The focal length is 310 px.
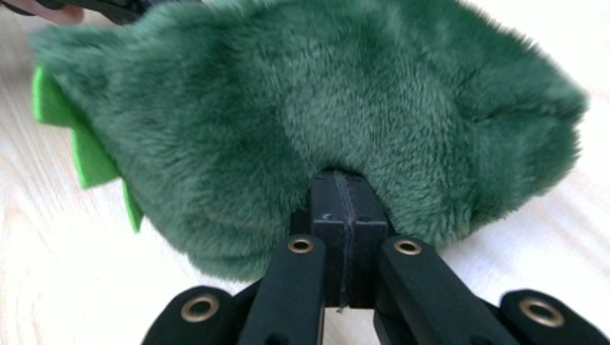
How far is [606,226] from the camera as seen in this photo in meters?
0.113

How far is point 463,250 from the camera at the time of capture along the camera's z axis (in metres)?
0.116

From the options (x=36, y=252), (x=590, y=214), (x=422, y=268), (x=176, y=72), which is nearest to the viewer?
(x=422, y=268)

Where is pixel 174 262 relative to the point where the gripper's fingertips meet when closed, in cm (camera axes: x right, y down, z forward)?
(-6.2, 2.8, 1.6)

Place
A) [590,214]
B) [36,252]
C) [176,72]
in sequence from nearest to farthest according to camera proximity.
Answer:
[176,72] → [590,214] → [36,252]

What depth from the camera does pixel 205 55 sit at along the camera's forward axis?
0.309 feet

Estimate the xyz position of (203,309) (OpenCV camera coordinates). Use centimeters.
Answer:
(-1.9, 2.6, 5.8)

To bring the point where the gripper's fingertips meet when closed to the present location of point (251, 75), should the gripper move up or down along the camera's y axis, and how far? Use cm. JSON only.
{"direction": "up", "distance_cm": 3.9}

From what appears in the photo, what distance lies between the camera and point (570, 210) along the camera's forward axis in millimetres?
117

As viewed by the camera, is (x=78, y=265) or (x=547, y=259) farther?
(x=78, y=265)

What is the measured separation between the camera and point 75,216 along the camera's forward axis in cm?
14.4

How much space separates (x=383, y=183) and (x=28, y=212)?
167 mm

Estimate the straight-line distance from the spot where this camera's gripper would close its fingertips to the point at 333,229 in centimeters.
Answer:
3.8

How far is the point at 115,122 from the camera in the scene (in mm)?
78

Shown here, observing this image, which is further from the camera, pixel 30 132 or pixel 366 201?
pixel 30 132

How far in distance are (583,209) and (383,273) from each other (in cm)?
10.1

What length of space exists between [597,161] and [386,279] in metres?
0.119

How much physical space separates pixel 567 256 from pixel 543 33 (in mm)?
114

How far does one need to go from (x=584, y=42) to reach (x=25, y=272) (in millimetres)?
279

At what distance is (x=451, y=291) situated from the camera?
0.185ft

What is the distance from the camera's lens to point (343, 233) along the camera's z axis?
75mm

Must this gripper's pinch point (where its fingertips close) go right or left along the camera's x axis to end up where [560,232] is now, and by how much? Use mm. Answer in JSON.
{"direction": "right", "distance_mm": 86}

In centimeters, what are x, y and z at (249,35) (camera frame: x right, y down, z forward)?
(-1.7, -4.3, 9.6)

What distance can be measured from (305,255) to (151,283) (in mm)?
89

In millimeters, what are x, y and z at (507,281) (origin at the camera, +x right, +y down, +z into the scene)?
(72, 38, 109)

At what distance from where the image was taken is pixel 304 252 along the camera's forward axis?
6.8cm

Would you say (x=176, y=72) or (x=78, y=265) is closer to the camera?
(x=176, y=72)
